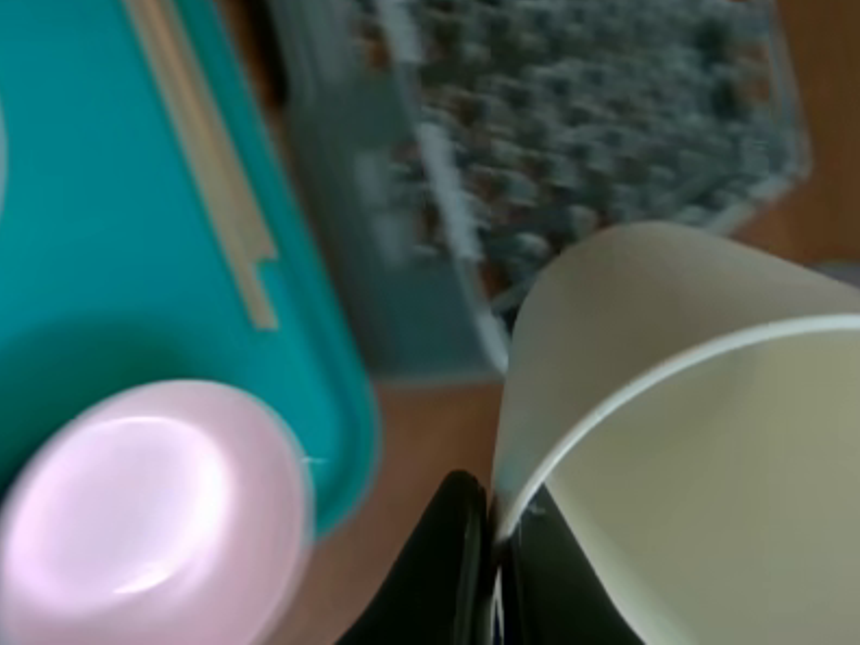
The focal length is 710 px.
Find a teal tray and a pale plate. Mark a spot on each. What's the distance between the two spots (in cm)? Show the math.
Teal tray: at (92, 309), depth ~ 30.5 cm
Pale plate: at (150, 544), depth ~ 30.5 cm
Offset in the image plane ~ 10.5 cm
Depth offset = 30.5 - 30.5 = 0.0 cm
Straight-line distance = sqrt(offset in the image plane**2 + depth offset**2) = sqrt(10.5**2 + 0.0**2) = 10.5 cm
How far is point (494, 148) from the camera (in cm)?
49.0
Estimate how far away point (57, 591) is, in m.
0.271
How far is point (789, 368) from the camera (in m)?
0.145
